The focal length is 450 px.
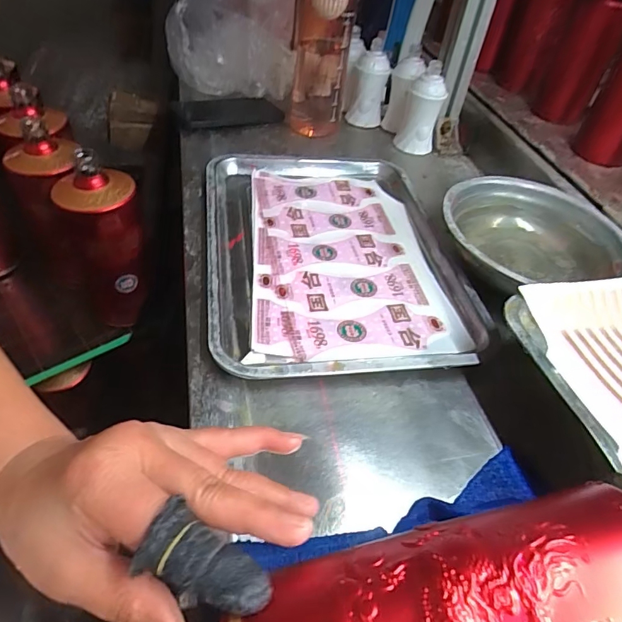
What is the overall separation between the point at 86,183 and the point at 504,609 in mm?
475

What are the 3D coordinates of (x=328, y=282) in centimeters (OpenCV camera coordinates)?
(1.8, -2.9, 45.3)

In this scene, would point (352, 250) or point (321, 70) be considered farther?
point (321, 70)

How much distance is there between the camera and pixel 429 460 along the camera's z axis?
1.104 feet

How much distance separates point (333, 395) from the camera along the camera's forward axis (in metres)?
0.367

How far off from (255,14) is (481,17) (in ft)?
1.221

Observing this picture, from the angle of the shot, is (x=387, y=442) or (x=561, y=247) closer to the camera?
(x=387, y=442)

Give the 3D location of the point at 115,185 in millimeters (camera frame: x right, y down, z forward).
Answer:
(-203, -130, 465)

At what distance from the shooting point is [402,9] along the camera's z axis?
79.7 cm

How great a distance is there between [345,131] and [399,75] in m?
0.114

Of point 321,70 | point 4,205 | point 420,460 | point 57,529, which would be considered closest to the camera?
point 57,529

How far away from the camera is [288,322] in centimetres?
40.5

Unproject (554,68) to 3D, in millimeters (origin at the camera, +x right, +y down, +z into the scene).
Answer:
(461, -459, 847)

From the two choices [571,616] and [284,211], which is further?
[284,211]

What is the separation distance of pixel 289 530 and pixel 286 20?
80.7 centimetres

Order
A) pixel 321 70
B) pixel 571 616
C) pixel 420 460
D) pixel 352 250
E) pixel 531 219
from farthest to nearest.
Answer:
pixel 321 70, pixel 531 219, pixel 352 250, pixel 420 460, pixel 571 616

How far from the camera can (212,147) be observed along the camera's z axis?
62.8cm

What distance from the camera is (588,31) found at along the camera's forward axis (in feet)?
2.414

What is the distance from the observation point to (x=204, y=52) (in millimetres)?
740

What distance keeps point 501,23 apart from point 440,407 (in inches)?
33.42

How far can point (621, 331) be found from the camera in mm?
369

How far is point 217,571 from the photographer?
0.170m

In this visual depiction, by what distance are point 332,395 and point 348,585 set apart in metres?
0.198
